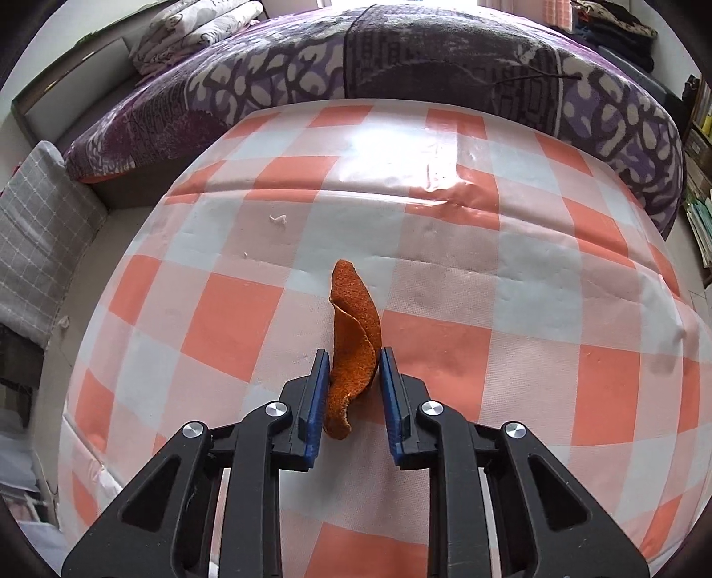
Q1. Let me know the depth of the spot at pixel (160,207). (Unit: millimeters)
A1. It's about 212 mm away.

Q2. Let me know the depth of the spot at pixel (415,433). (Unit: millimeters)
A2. It's about 73 mm away.

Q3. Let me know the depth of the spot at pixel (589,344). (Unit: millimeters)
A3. It's about 109 mm away.

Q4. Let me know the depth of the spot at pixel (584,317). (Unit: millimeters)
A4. It's about 114 mm away.

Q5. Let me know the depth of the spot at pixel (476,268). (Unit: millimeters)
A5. It's about 137 mm away.

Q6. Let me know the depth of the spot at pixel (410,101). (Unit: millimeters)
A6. It's about 242 mm away.

